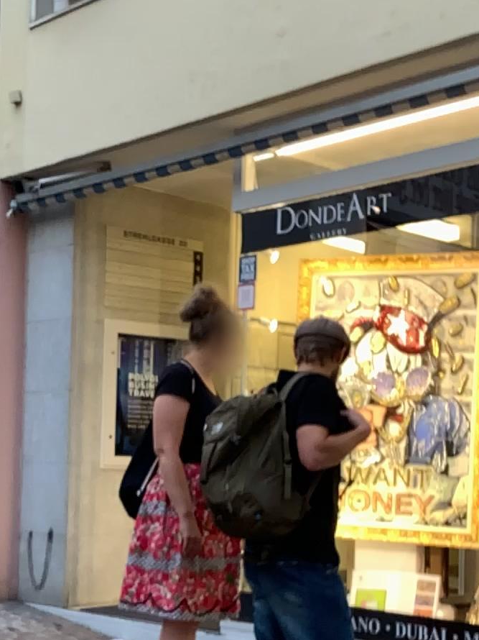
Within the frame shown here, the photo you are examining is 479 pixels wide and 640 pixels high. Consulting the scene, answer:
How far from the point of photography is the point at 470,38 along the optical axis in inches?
176

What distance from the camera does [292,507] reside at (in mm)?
3661

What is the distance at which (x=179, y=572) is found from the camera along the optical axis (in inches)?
164

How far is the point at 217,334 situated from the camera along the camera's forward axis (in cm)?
446

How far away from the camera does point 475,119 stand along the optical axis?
463cm

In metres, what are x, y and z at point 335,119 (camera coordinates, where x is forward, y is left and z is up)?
(4.93, -0.40, 0.83)

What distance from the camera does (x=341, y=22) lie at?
16.0 ft

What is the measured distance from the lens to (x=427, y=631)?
15.1ft

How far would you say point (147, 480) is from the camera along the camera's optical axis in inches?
171

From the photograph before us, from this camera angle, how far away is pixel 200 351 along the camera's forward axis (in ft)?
14.5
